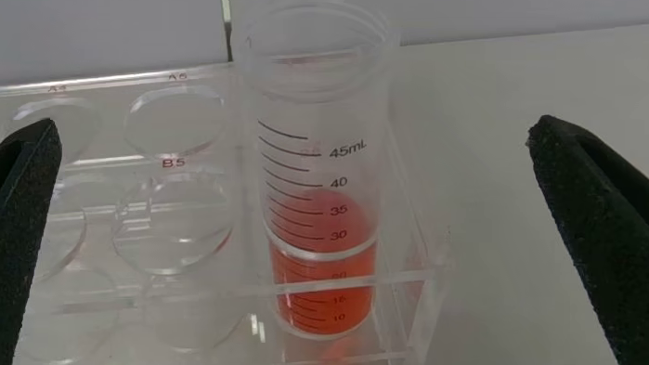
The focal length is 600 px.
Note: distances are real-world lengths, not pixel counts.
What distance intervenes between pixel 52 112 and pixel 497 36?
230mm

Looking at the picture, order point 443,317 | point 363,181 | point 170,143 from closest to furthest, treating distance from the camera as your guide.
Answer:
point 363,181 < point 443,317 < point 170,143

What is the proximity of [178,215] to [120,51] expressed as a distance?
0.338 ft

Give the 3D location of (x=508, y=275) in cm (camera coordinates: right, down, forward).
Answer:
(6.7, 3.4, 23.5)

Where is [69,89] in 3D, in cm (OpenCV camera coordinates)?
(-12.9, -4.7, 28.8)

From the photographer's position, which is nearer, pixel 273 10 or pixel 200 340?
pixel 200 340

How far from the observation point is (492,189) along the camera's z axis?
264mm

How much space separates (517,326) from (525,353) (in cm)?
1.0

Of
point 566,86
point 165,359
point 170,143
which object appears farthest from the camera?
point 566,86

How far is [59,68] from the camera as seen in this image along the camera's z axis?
28.7cm

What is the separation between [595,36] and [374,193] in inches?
9.78

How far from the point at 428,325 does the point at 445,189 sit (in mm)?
67

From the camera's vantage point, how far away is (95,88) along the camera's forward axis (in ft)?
0.94

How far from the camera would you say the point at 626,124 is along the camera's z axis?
292 millimetres

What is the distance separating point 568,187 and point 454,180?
16.3 centimetres

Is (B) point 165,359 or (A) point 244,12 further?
(A) point 244,12

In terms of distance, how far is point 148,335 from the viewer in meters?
0.20

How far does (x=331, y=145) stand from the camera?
113mm

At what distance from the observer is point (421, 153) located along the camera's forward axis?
10.93 inches

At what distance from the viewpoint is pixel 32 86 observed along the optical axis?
0.29 metres

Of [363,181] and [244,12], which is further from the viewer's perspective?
[244,12]

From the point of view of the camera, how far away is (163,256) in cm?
22.0

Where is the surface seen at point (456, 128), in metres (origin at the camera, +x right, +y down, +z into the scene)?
(0.061, -0.026, 0.289)
